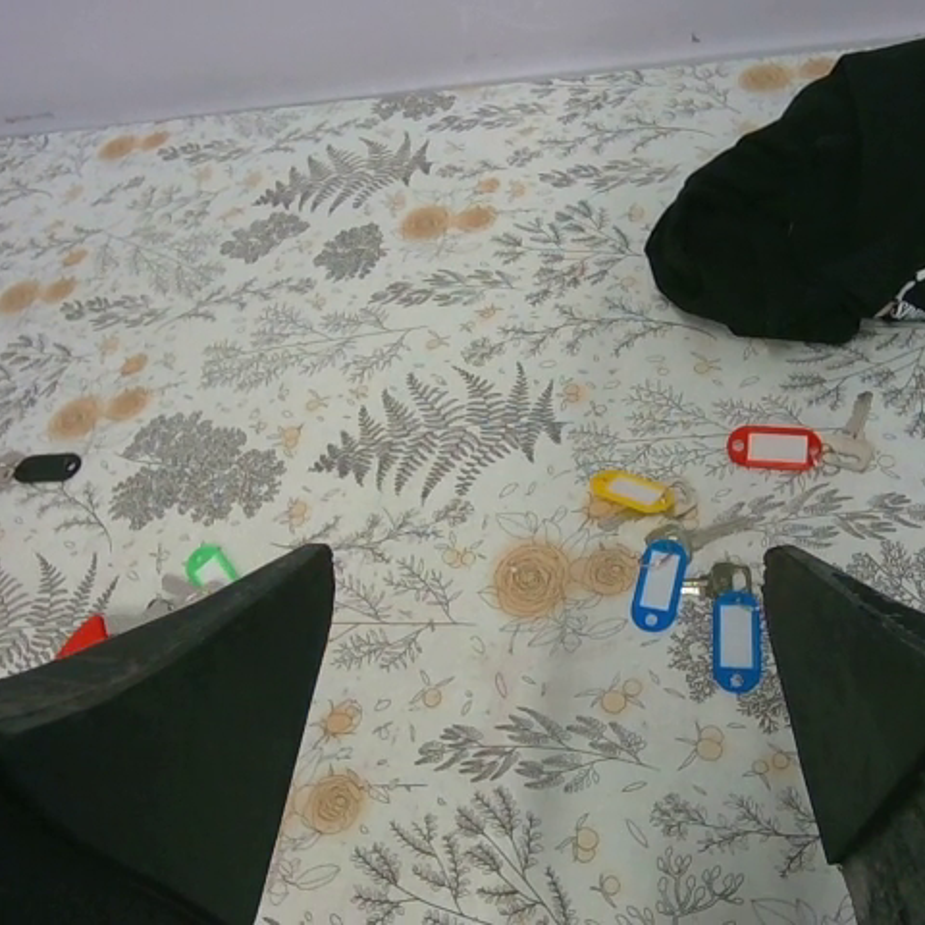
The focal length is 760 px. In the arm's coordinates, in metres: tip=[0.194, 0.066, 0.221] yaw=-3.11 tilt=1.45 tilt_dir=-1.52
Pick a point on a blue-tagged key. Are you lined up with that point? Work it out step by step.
Blue-tagged key: pixel (665, 559)
Going straight down, the gripper lands at: (651, 781)
Gap right in the picture ≈ 0.015 m
Gap up in the picture ≈ 0.103 m
Picture right, in the arm's axes = (cos(yaw), sin(yaw)) = (cos(-3.11), sin(-3.11)) = (-1.000, -0.032)
Picture up, in the arm's axes = (-sin(yaw), cos(yaw)) = (0.032, -1.000)
Move = gap right × picture right + gap up × picture up = 0.015 × (-1.000, -0.032) + 0.103 × (0.032, -1.000) = (-0.012, -0.103) m
Goal = tip + move = (0.194, 0.066) + (-0.012, -0.103) = (0.182, -0.037) m
Length of the move = √((-0.012)² + (-0.103)²) = 0.104 m
Lined up (within 0.02 m)? 0.104 ≥ 0.02, so no
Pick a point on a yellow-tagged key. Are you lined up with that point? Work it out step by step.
Yellow-tagged key: pixel (634, 492)
Going straight down, the gripper lands at: (651, 781)
Gap right in the picture ≈ 0.002 m
Gap up in the picture ≈ 0.140 m
Picture right, in the arm's axes = (cos(yaw), sin(yaw)) = (cos(-3.11), sin(-3.11)) = (-1.000, -0.032)
Picture up, in the arm's axes = (-sin(yaw), cos(yaw)) = (0.032, -1.000)
Move = gap right × picture right + gap up × picture up = 0.002 × (-1.000, -0.032) + 0.140 × (0.032, -1.000) = (0.002, -0.140) m
Goal = tip + move = (0.194, 0.066) + (0.002, -0.140) = (0.196, -0.074) m
Length of the move = √(0.002² + (-0.140)²) = 0.140 m
Lined up (within 0.02 m)? 0.140 ≥ 0.02, so no
